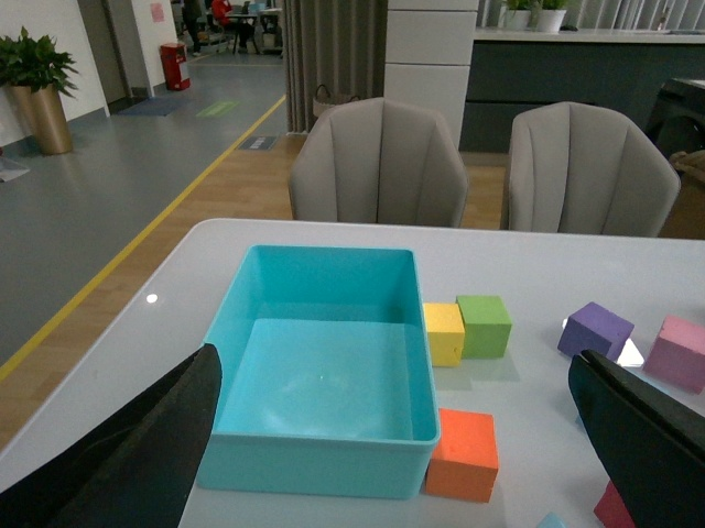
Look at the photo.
Which is farther out, the spot at pixel (x=138, y=337) or the spot at pixel (x=86, y=407)? The spot at pixel (x=138, y=337).
depth of the spot at pixel (x=280, y=358) 59.4 cm.
Compute the depth of the spot at pixel (x=627, y=195) in camera coordinates. 99.1 cm.
does the spot at pixel (x=650, y=153) exceed 50 cm in distance from the camera
Yes or no? Yes.
Determine whether the spot at pixel (x=462, y=166) is located at a distance greater than 200 cm from the camera. Yes or no? No.
Estimate the distance that separates the spot at pixel (x=280, y=358) and the spot at pixel (x=627, y=195). 87.5 cm.
In this picture, how far from the camera is the spot at pixel (x=201, y=496)? 43.2 cm.
